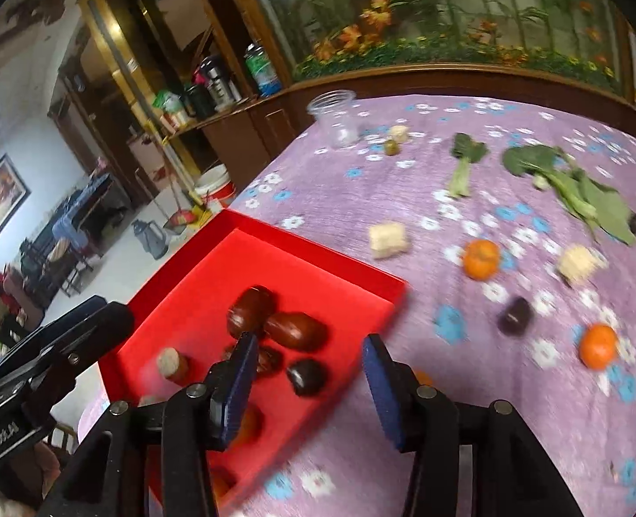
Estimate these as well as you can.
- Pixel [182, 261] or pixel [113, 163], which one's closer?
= pixel [182, 261]
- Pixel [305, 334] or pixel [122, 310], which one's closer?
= pixel [122, 310]
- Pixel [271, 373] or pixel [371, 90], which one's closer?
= pixel [271, 373]
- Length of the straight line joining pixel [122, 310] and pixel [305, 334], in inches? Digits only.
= 4.6
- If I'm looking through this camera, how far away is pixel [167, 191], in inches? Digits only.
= 117.4
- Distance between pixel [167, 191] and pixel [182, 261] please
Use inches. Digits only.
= 131.4
